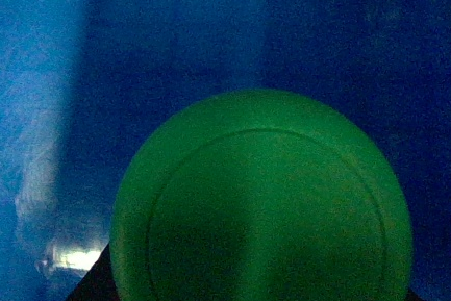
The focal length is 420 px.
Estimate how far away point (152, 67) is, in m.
0.271
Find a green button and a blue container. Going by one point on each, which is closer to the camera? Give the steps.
Green button: at (261, 220), depth ≈ 6.4 cm
Blue container: at (6, 94), depth ≈ 28.9 cm
Comparison: 6.4 < 28.9
Answer: green button
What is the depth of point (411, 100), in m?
0.232
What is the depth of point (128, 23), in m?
0.284
